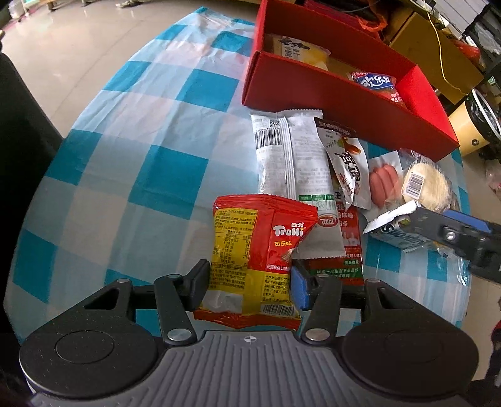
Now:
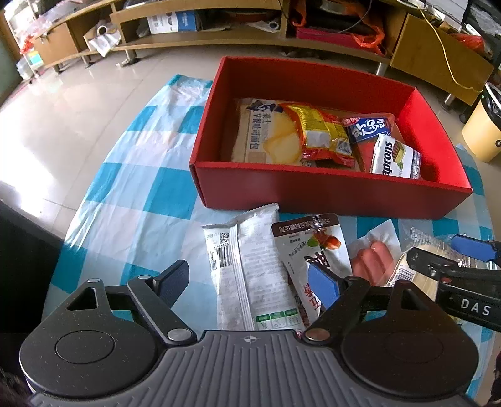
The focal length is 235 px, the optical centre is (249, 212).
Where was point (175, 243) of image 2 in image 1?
[212, 129]
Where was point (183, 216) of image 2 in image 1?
[220, 108]
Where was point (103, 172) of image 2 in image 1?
[128, 68]
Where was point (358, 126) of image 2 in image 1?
[367, 78]
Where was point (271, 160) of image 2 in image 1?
hidden
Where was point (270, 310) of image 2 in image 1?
[313, 191]
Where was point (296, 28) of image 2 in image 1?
[305, 0]
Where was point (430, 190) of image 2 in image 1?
[429, 130]
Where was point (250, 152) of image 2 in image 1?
hidden
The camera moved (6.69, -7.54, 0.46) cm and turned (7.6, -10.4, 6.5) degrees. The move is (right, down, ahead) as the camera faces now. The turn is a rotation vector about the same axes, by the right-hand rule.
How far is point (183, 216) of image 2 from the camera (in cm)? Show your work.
Match in image 1: (220, 108)
Lens distortion: too large to triangulate
Estimated depth ≈ 22.5 cm
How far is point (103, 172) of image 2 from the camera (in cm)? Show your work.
Match in image 1: (128, 68)
Lens distortion: too large to triangulate
Estimated depth ≈ 25.2 cm
